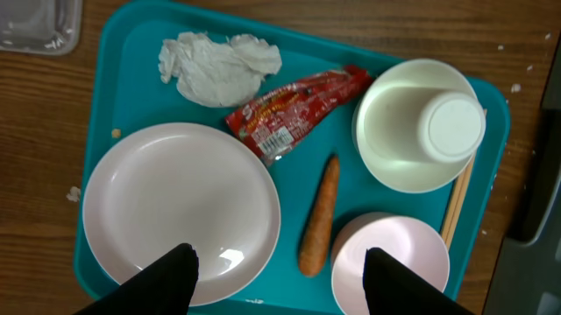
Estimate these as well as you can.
Input: How far would I have to move to get from point (365, 135) to point (233, 147) in a straight line?
[A] 7.0 in
[B] 4.8 in
Output: [B] 4.8 in
Input: point (277, 289) or point (110, 77) nearer to camera
[A] point (110, 77)
[B] point (277, 289)
Output: [A] point (110, 77)
Input: Distance from camera: which is greater, point (311, 164) or point (365, 135)?
[A] point (311, 164)
[B] point (365, 135)
Output: [A] point (311, 164)
Input: I want to know how far point (271, 112) is from the camera.
[A] 10.3 in
[B] 16.2 in
[C] 25.4 in
[D] 6.6 in
Output: [A] 10.3 in
Input: What's the camera depth reading for point (304, 32)?
[A] 2.1 in
[B] 6.3 in
[C] 3.7 in
[D] 11.0 in
Output: [D] 11.0 in
Input: What distance is point (233, 147) from the camera at?
[A] 6.9 in
[B] 10.7 in
[C] 4.4 in
[D] 16.7 in
Output: [B] 10.7 in
Input: How far off is point (311, 164) from point (277, 289)?
[A] 2.9 in
[B] 5.7 in
Output: [B] 5.7 in
